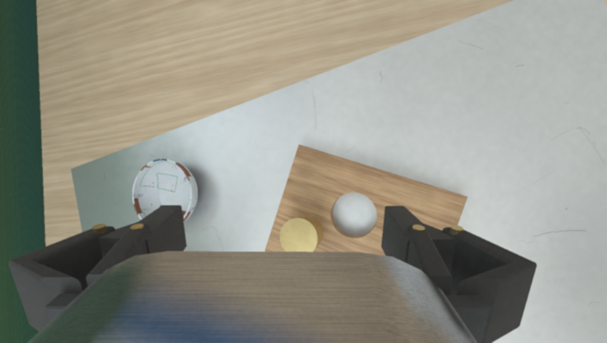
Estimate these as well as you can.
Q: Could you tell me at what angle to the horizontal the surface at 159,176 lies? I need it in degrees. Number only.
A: 42
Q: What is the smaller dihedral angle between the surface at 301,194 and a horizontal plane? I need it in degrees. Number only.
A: 0
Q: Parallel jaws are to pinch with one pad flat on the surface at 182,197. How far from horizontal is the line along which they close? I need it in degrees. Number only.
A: 90
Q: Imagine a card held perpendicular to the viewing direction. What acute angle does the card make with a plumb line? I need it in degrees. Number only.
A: 75
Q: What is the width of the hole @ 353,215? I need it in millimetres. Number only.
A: 46
